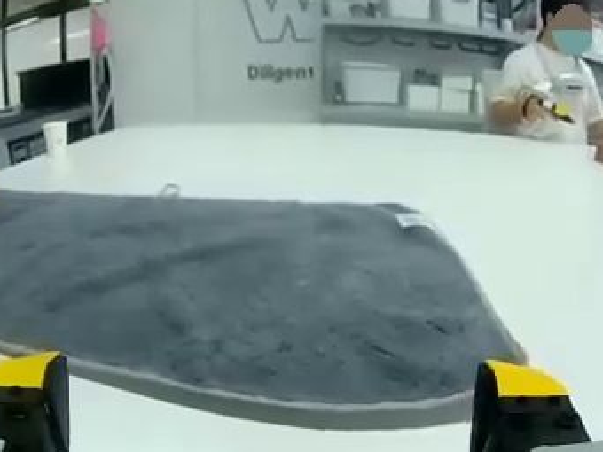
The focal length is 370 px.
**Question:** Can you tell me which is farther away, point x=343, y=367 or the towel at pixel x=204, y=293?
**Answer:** It would be the towel at pixel x=204, y=293.

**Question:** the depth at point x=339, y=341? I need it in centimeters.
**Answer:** It's about 25.1 centimeters away.

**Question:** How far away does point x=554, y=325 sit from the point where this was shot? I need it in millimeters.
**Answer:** I'd say 257 millimeters.

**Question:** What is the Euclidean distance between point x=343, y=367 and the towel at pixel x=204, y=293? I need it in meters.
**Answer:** Just about 0.132 meters.

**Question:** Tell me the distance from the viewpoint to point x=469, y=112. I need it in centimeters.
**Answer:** It's about 243.2 centimeters away.

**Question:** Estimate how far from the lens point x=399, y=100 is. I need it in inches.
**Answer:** 98.6 inches from the camera.

